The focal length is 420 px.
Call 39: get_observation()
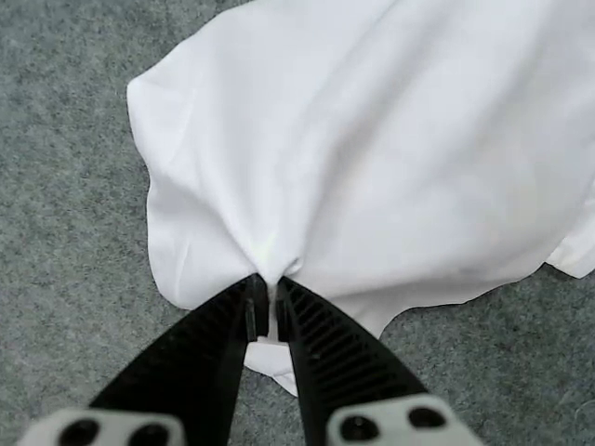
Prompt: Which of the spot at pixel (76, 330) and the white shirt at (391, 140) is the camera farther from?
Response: The spot at pixel (76, 330).

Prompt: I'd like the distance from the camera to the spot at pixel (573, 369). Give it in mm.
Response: ~252 millimetres.

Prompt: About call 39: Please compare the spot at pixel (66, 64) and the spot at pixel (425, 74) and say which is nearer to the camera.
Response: The spot at pixel (425, 74).

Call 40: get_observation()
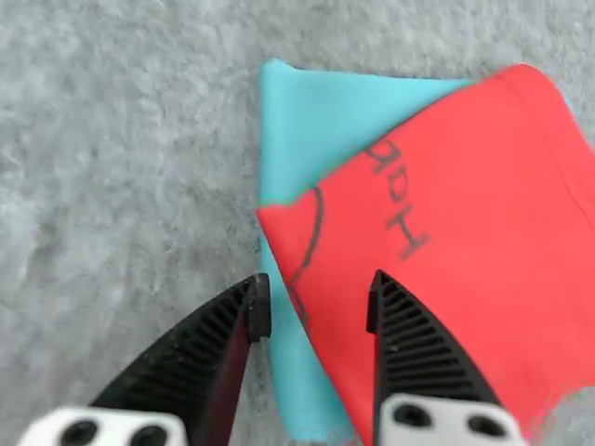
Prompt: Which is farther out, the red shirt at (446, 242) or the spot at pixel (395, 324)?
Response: The red shirt at (446, 242).

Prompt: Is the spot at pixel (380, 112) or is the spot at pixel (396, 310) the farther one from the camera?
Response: The spot at pixel (380, 112).

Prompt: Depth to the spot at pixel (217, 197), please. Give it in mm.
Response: ~158 millimetres.

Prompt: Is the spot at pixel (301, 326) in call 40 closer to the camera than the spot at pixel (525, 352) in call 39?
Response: Yep.

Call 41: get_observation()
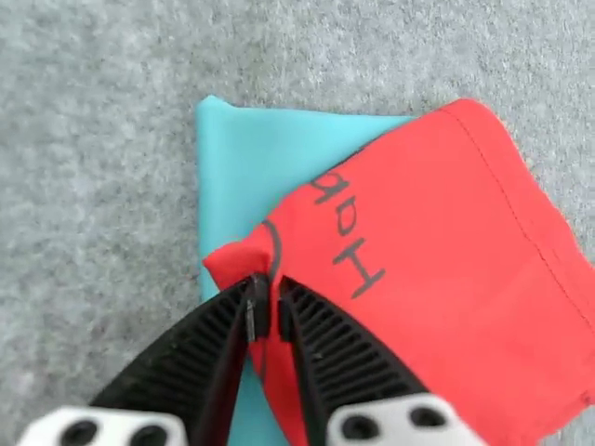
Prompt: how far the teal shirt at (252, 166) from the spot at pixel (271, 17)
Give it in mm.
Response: ~72 millimetres.

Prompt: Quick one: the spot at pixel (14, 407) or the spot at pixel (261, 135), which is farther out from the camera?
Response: The spot at pixel (261, 135).

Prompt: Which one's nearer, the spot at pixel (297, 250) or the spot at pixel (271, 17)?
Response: The spot at pixel (297, 250).

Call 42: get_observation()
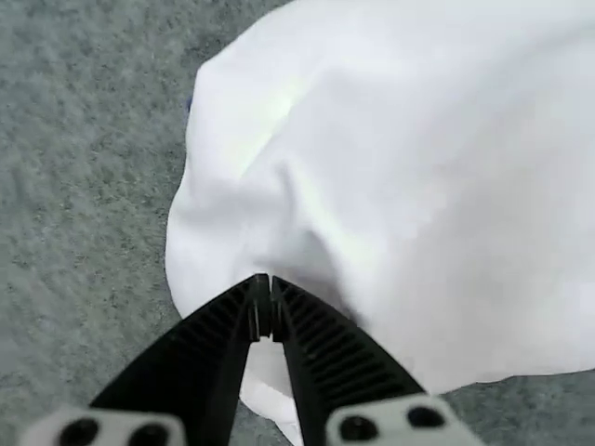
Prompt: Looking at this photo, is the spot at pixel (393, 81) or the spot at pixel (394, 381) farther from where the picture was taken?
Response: The spot at pixel (393, 81).

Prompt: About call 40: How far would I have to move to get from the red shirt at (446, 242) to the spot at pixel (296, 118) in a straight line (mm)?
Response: ~84 millimetres.

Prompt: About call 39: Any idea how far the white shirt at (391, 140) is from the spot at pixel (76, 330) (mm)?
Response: ~196 millimetres.

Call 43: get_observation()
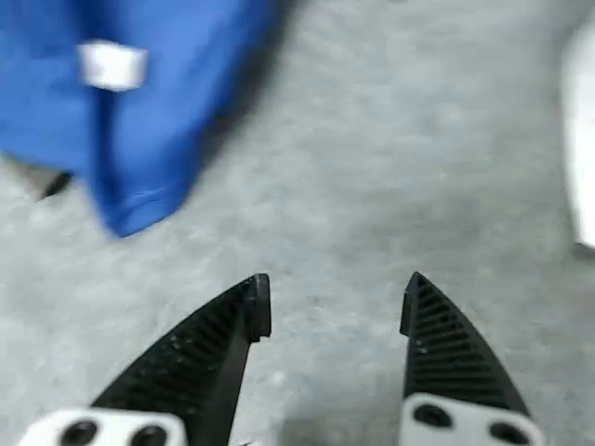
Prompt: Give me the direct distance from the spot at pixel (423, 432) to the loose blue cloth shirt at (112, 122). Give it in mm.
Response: ~188 millimetres.

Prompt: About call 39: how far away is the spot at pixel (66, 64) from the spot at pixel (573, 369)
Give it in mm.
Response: ~332 millimetres.

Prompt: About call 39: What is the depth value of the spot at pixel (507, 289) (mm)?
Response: ~240 millimetres.

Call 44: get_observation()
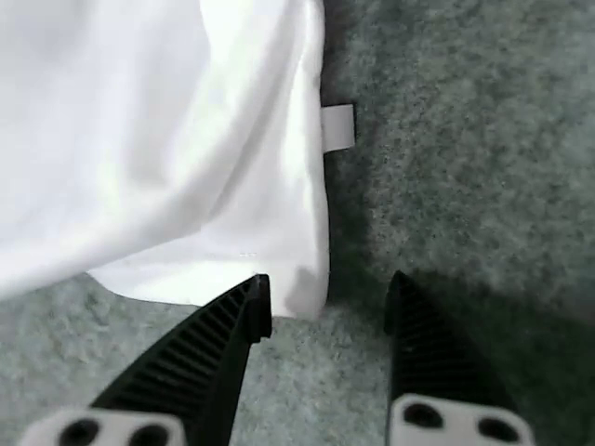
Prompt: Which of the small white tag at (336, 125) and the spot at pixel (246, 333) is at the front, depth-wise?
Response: The spot at pixel (246, 333).

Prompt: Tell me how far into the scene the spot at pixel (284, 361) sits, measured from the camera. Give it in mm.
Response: ~160 millimetres.

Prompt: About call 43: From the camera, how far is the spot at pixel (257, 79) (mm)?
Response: ~192 millimetres.

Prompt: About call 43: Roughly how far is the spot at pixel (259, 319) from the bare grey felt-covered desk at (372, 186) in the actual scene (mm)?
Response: ~97 millimetres.

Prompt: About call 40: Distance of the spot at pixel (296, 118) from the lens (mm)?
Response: ~167 millimetres.

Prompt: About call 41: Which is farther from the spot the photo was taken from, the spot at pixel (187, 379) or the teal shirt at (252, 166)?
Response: The teal shirt at (252, 166).

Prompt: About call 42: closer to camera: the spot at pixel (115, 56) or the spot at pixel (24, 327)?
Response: The spot at pixel (115, 56).

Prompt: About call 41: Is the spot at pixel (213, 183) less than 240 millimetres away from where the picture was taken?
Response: Yep.

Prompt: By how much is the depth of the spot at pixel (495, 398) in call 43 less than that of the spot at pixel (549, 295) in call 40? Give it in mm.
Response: 120 millimetres.

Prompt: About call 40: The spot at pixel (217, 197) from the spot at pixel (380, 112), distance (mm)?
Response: ~79 millimetres.

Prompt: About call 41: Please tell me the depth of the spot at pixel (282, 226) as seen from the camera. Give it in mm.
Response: ~151 millimetres.

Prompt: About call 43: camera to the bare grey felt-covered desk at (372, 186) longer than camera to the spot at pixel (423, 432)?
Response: Yep.

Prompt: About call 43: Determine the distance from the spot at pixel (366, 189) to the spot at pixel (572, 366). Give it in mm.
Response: ~128 millimetres.

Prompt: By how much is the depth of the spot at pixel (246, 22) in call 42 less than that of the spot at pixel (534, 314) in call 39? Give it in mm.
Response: 73 millimetres.

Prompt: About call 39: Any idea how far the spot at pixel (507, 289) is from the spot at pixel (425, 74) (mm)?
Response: ~145 millimetres.

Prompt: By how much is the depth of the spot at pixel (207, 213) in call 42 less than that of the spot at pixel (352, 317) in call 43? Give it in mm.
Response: 43 millimetres.

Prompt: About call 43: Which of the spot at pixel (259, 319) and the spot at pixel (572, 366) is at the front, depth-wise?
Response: The spot at pixel (259, 319).

